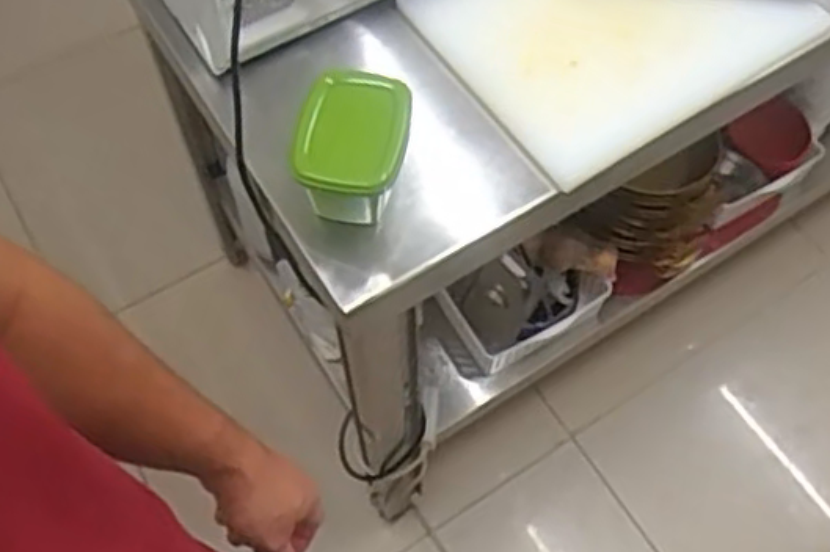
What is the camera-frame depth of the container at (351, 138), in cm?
81.5
